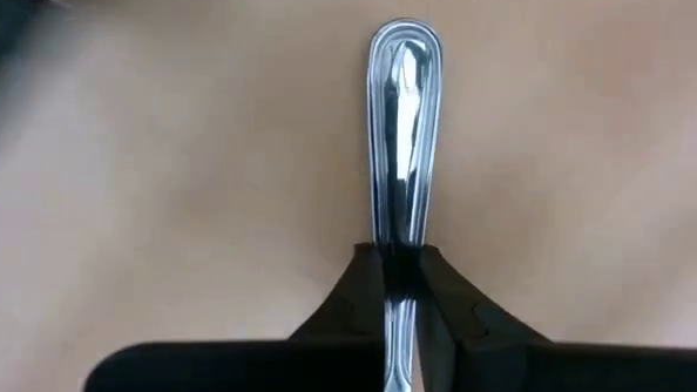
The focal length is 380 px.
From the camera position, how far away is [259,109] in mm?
95

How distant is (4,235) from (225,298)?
6.0cm

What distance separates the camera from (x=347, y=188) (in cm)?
9.9

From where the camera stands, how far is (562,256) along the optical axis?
103mm

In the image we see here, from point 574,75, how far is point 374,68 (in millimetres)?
50

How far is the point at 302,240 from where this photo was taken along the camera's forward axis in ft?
0.334

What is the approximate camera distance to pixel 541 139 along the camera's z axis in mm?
96

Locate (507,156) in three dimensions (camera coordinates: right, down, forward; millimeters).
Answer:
(41, -10, 97)

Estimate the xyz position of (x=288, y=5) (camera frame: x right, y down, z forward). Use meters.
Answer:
(-0.014, -0.045, 0.090)

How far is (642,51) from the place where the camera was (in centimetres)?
9.1

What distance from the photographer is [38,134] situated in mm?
96

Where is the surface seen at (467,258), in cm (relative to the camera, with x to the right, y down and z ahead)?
(3.3, 1.7, 10.3)

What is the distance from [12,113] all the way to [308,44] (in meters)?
0.075

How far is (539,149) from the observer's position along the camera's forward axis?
96 millimetres

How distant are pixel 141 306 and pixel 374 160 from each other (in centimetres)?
7.6

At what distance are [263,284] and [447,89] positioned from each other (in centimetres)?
7.1

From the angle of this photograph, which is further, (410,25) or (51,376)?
(51,376)

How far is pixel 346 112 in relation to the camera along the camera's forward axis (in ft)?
0.311

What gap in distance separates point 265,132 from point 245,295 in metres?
0.045
